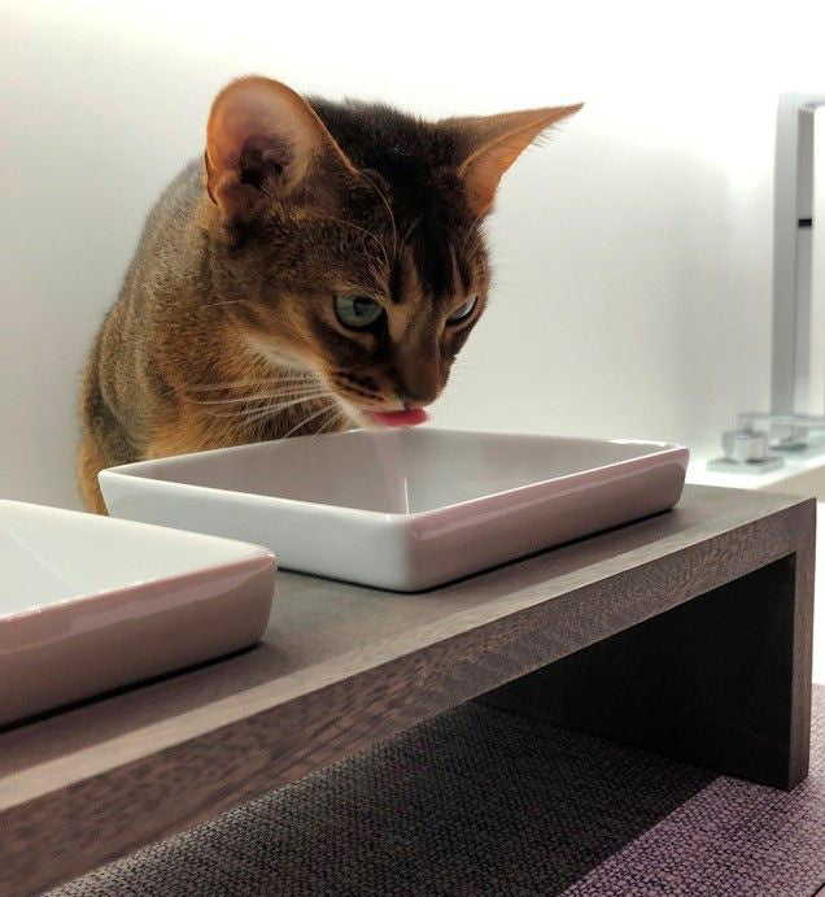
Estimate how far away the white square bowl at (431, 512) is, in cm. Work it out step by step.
Endpoints: (102, 494), (683, 494)
Physical size ≈ 14.5 cm
Apparent size = 683 - 102 = 581 px
Focal length ≈ 1120 px
Depth = focal length × physical size / apparent size = 1120 × 14.5 / 581 = 28.0 cm
